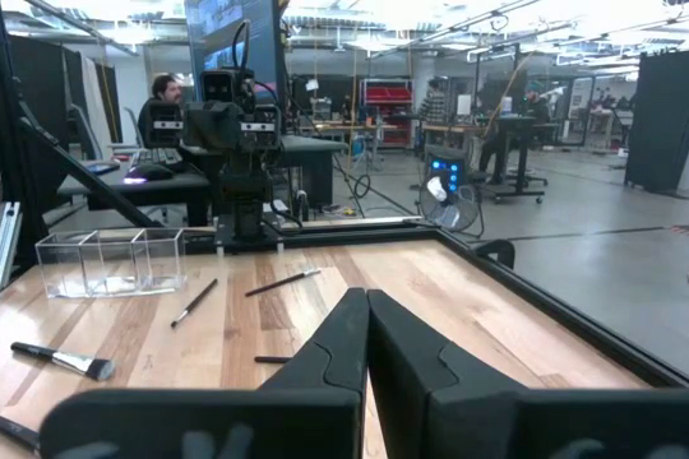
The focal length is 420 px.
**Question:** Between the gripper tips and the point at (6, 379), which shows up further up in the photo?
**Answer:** the gripper tips

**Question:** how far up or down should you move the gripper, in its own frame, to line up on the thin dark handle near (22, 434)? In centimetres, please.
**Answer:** 20.3 centimetres down

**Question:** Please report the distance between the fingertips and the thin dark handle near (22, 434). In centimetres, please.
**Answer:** about 35.0 centimetres

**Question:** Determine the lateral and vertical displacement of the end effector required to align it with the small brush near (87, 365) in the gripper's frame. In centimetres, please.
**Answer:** 24.6 centimetres left and 21.0 centimetres down

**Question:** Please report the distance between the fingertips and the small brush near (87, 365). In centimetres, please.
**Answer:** about 40.1 centimetres

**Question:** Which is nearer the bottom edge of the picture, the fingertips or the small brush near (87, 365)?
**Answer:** the small brush near (87, 365)

